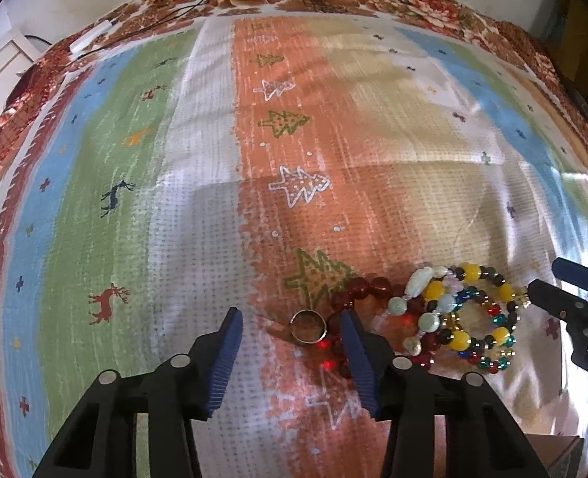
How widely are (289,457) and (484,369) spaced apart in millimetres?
134

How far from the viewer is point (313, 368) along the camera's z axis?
123 millimetres

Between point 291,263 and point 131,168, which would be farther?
point 131,168

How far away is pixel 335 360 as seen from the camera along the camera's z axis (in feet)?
0.410

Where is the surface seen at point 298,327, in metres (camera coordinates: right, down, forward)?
(0.002, 0.048, 0.132)

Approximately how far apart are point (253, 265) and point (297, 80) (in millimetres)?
204

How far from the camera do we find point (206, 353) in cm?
8.1

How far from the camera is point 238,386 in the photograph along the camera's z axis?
0.376 feet

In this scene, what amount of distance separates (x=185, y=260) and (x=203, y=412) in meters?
0.102

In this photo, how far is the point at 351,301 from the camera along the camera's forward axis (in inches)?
5.47

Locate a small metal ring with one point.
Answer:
(307,327)

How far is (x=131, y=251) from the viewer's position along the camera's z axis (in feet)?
0.473

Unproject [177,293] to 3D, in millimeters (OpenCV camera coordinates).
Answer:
(-68, 31, 135)

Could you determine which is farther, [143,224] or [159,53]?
[159,53]

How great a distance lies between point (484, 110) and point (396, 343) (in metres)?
0.320

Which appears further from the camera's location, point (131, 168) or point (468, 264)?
point (131, 168)

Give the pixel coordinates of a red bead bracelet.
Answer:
(353,295)

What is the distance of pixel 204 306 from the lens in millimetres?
133

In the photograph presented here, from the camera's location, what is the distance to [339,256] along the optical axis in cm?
15.3
